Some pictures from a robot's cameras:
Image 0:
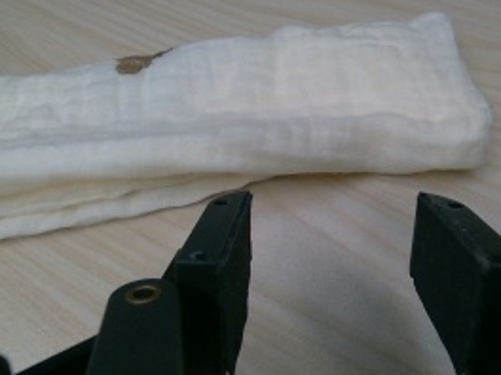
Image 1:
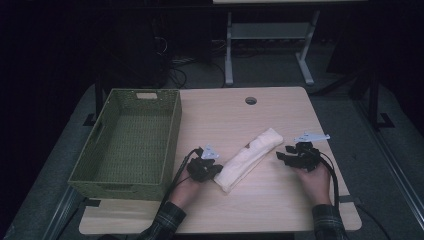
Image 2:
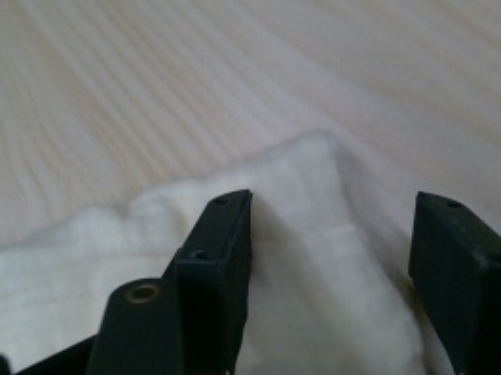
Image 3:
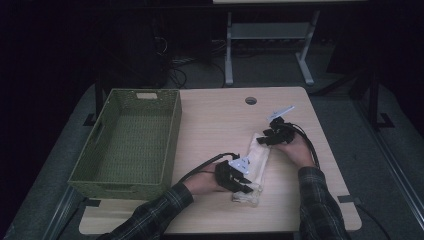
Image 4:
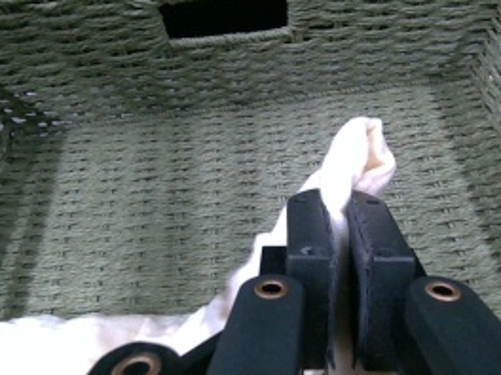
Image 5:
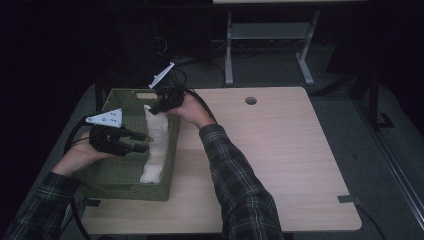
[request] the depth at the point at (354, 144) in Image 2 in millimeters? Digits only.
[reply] 127
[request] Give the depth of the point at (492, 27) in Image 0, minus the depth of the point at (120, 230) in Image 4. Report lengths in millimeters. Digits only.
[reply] -117
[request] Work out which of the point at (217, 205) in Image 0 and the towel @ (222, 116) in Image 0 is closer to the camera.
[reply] point at (217, 205) in Image 0
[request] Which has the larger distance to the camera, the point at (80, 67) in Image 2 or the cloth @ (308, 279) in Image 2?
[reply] point at (80, 67) in Image 2
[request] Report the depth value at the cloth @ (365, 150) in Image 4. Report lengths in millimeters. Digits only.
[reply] 122
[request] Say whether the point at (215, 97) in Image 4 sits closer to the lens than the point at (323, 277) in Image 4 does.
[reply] No
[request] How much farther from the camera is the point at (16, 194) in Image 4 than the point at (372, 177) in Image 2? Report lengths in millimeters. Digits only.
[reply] 200
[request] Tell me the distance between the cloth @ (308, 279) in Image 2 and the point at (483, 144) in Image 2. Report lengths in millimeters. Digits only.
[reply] 73
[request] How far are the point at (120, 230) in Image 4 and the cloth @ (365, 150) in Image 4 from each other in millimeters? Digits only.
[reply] 216
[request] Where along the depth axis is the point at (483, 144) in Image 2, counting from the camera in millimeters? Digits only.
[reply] 120
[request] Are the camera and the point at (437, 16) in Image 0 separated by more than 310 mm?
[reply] No
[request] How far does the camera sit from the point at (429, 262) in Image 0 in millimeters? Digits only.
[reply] 85
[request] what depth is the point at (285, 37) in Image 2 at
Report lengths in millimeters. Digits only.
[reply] 148
